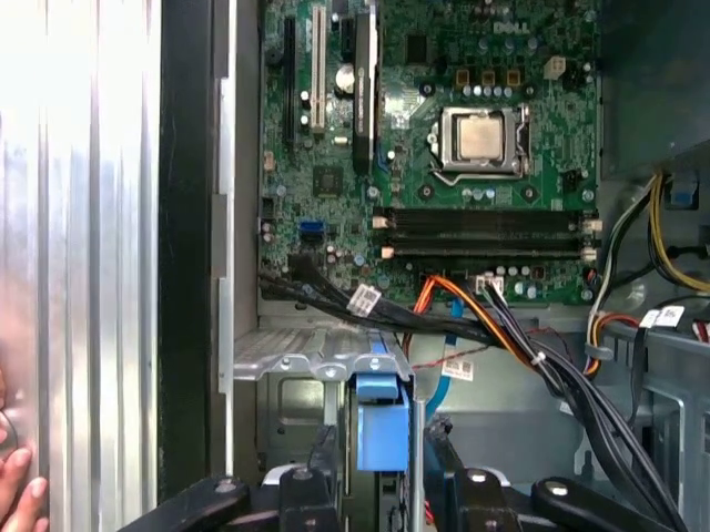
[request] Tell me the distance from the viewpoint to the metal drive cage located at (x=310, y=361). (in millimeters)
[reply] 184 millimeters.
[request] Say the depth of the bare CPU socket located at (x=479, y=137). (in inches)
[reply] 12.3 inches.
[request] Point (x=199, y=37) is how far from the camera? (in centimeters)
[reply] 16.2 centimeters.
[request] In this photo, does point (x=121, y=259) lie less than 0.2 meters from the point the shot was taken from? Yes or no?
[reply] No.
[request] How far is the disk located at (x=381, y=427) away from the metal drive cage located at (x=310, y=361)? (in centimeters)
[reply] 3.9 centimeters.
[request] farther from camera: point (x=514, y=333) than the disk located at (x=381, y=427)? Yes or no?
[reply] Yes.
